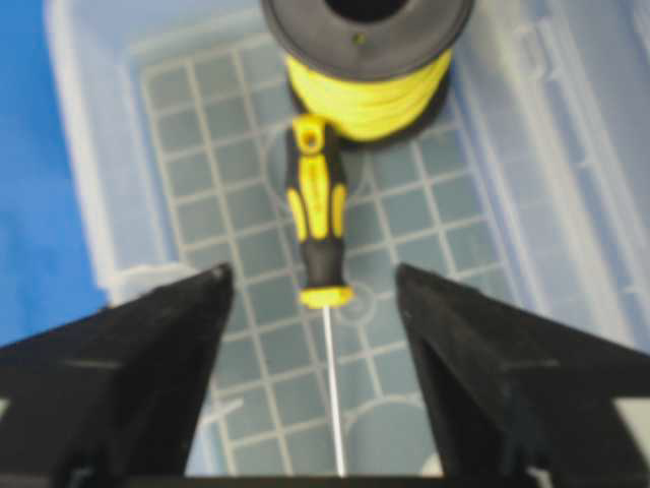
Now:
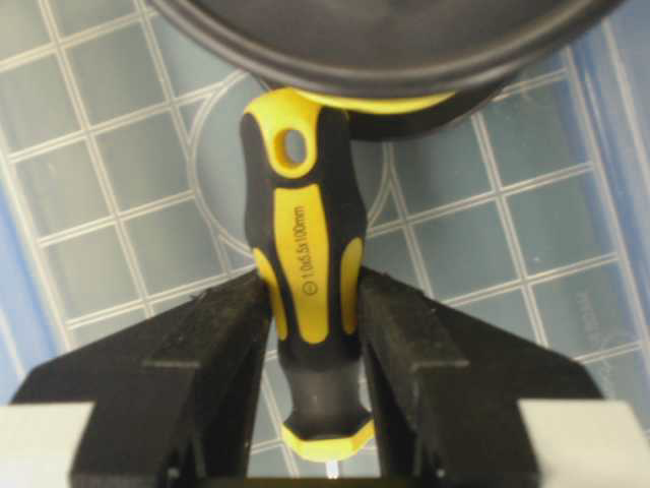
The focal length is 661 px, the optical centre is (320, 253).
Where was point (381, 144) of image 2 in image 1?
[363, 157]
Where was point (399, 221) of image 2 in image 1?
[372, 195]
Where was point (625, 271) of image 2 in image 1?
[493, 227]
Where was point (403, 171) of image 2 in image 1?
[375, 171]
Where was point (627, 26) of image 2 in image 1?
[488, 103]
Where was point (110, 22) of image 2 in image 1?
[228, 92]
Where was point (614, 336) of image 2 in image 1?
[489, 264]
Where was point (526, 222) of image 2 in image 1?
[439, 199]
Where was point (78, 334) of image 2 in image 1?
[188, 255]
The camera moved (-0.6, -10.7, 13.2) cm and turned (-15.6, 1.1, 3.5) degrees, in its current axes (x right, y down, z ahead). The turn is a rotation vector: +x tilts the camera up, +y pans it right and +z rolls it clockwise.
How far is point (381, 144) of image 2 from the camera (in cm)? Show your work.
Match in image 1: (363, 157)
Lens distortion: small
Without the rotation = (363, 157) rotated by (15.6, -1.1, -3.5) degrees = (341, -41)
Shift in y = -41 - 144 = -185 px
Pixels from centre = -41 - 253 = -294 px
Depth = (focal length × move down - pixels from centre × move ahead) / shift = (661 × (-10.7) - (-294) × 13.2) / (-185) = (-7072.7 - (-3880.8)) / (-185) = -3191.9 / (-185) = 17.3 cm
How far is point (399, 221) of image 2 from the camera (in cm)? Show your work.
Match in image 1: (372, 195)
Lens distortion: small
Without the rotation = (372, 195) rotated by (15.6, -1.1, -3.5) degrees = (353, 2)
Shift in y = 2 - 221 = -219 px
Pixels from centre = 2 - 253 = -251 px
Depth = (focal length × move down - pixels from centre × move ahead) / shift = (661 × (-10.7) - (-251) × 13.2) / (-219) = (-7072.7 - (-3313.2)) / (-219) = -3759.5 / (-219) = 17.2 cm
